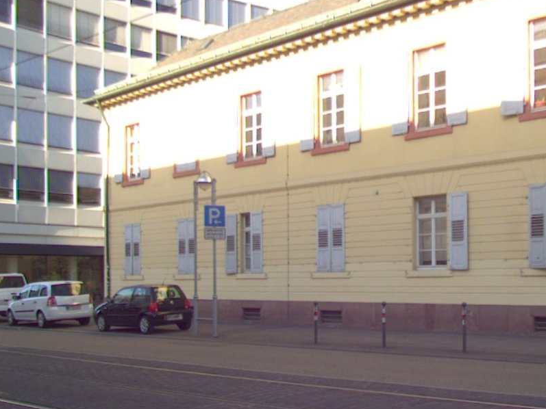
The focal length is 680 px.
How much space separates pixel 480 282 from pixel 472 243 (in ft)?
3.30

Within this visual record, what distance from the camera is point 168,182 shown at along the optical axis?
26.9m

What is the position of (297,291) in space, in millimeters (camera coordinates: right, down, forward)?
(805, 2698, 21723)

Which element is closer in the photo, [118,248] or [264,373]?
[264,373]

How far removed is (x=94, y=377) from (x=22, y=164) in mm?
32737

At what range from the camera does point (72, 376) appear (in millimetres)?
10698

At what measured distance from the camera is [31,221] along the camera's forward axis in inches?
1609

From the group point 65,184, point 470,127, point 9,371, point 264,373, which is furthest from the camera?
point 65,184

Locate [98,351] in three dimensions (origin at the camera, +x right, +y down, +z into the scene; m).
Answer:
(-4.09, 3.39, 16.40)

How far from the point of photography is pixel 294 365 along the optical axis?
1243 centimetres

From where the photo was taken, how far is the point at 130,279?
1112 inches

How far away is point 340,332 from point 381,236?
2.92m

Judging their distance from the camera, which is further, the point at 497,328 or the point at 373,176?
the point at 373,176

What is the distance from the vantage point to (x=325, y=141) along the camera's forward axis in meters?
22.2

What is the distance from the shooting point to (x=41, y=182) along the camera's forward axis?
41.7 metres

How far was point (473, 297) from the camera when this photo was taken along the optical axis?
17324 mm

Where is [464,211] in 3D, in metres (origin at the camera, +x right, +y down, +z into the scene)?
(5.03, 0.18, 17.65)

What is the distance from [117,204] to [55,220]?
1401 cm

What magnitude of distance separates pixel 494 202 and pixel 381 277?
4001mm

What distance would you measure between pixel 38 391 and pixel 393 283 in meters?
12.0

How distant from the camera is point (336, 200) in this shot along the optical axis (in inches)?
820

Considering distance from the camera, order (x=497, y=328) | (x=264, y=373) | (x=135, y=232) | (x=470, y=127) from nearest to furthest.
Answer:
(x=264, y=373), (x=497, y=328), (x=470, y=127), (x=135, y=232)

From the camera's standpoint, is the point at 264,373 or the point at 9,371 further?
the point at 9,371
